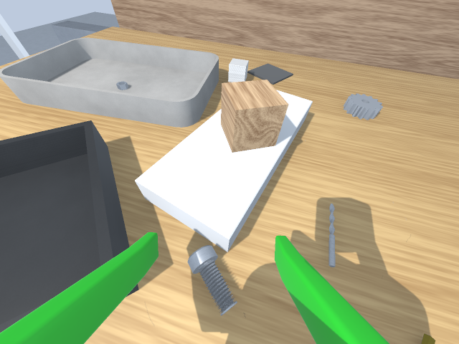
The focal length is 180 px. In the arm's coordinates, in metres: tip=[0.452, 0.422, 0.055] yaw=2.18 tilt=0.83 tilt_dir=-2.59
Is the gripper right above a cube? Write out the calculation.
Cube: pixel (252, 114)
Where the gripper would land if lowered straight down: (216, 262)
Offset right in the image ≈ 0.020 m
Offset up in the image ≈ 0.088 m
Image right, in the arm's axes = (cos(yaw), sin(yaw)) = (cos(2.18), sin(2.18)) = (-0.572, 0.820)
Image up, in the arm's axes = (-sin(yaw), cos(yaw)) = (-0.820, -0.572)
Move = offset right · image right + offset up · image up = 0.020 · (-0.572, 0.820) + 0.088 · (-0.820, -0.572) = (-0.084, -0.034) m
New position = tip + move = (0.452, 0.422) + (-0.084, -0.034) = (0.368, 0.388) m
Length of the move = √((-0.084)² + (-0.034)²) = 0.091 m
Lined up (within 0.02 m)? 0.091 ≥ 0.02, so no
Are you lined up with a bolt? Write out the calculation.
Bolt: pixel (211, 276)
Where the gripper would land if lowered straight down: (216, 262)
Offset right in the image ≈ -0.002 m
Offset up in the image ≈ -0.012 m
Image right, in the arm's axes = (cos(yaw), sin(yaw)) = (cos(2.18), sin(2.18)) = (-0.572, 0.820)
Image up, in the arm's axes = (-sin(yaw), cos(yaw)) = (-0.820, -0.572)
Move = offset right · image right + offset up · image up = -0.002 · (-0.572, 0.820) + (-0.012) · (-0.820, -0.572) = (0.011, 0.005) m
New position = tip + move = (0.452, 0.422) + (0.011, 0.005) = (0.463, 0.427) m
Length of the move = √(0.011² + 0.005²) = 0.012 m
Lined up (within 0.02 m)? 0.012 < 0.02, so yes
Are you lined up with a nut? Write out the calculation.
Nut: pixel (122, 85)
Where the gripper would land if lowered straight down: (216, 262)
Offset right in the image ≈ -0.154 m
Offset up in the image ≈ 0.226 m
Image right, in the arm's axes = (cos(yaw), sin(yaw)) = (cos(2.18), sin(2.18)) = (-0.572, 0.820)
Image up, in the arm's axes = (-sin(yaw), cos(yaw)) = (-0.820, -0.572)
Move = offset right · image right + offset up · image up = -0.154 · (-0.572, 0.820) + 0.226 · (-0.820, -0.572) = (-0.097, -0.256) m
New position = tip + move = (0.452, 0.422) + (-0.097, -0.256) = (0.355, 0.166) m
Length of the move = √((-0.097)² + (-0.256)²) = 0.274 m
Lined up (within 0.02 m)? 0.274 ≥ 0.02, so no
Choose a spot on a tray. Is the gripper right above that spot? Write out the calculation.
Tray: pixel (112, 68)
Where the gripper would land if lowered straight down: (216, 262)
Offset right in the image ≈ -0.203 m
Offset up in the image ≈ 0.296 m
Image right, in the arm's axes = (cos(yaw), sin(yaw)) = (cos(2.18), sin(2.18)) = (-0.572, 0.820)
Image up, in the arm's axes = (-sin(yaw), cos(yaw)) = (-0.820, -0.572)
Move = offset right · image right + offset up · image up = -0.203 · (-0.572, 0.820) + 0.296 · (-0.820, -0.572) = (-0.127, -0.336) m
New position = tip + move = (0.452, 0.422) + (-0.127, -0.336) = (0.325, 0.086) m
Length of the move = √((-0.127)² + (-0.336)²) = 0.359 m
Lined up (within 0.02 m)? 0.359 ≥ 0.02, so no
